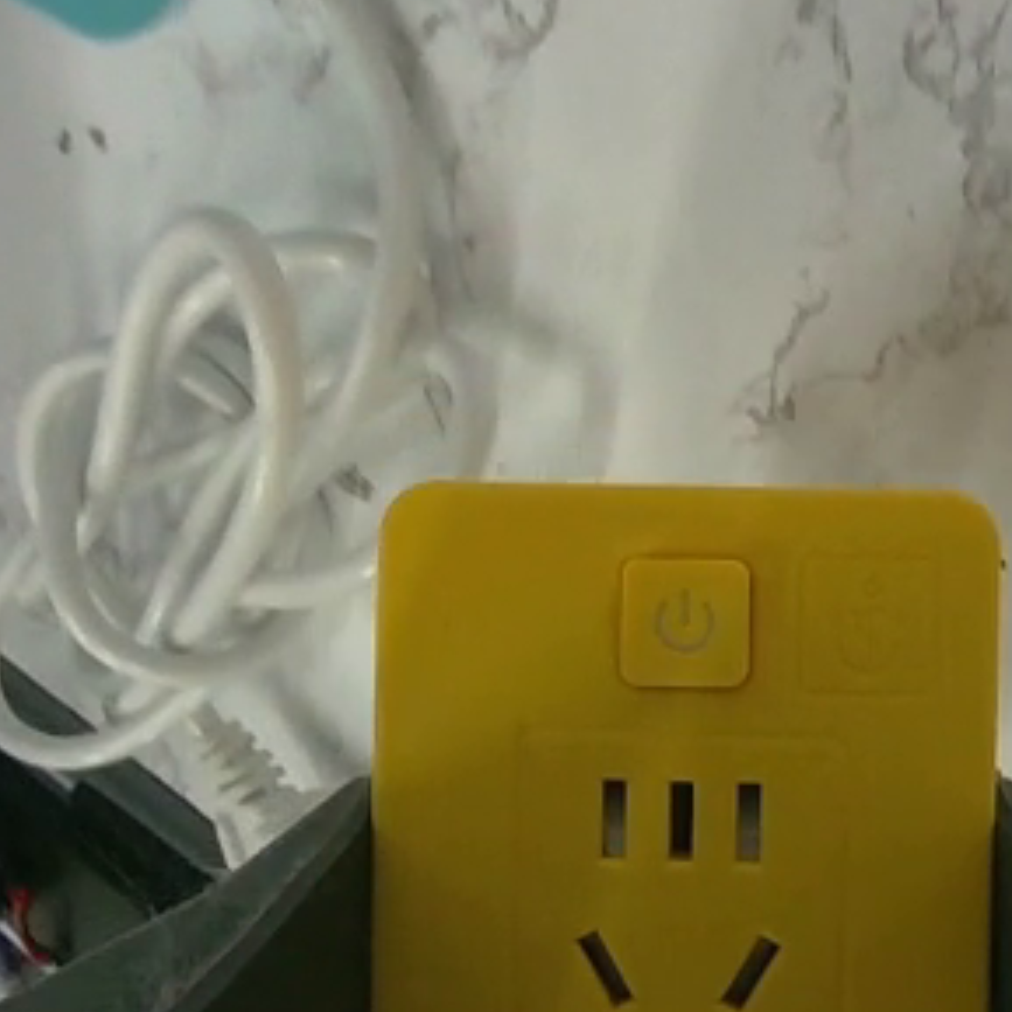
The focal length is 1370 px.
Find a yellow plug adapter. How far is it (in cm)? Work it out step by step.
Location: (688, 737)
Edges: (372, 789), (992, 805)
Apparent span = sqrt((992 - 372)**2 + (805 - 789)**2) = 620 px
Real span ~ 5.7 cm
Distance = focal length * real span / apparent span = 1370 * 5.7 / 620 = 12.6 cm
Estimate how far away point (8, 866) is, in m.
0.442
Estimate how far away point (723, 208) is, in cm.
19.5
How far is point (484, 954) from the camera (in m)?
0.126
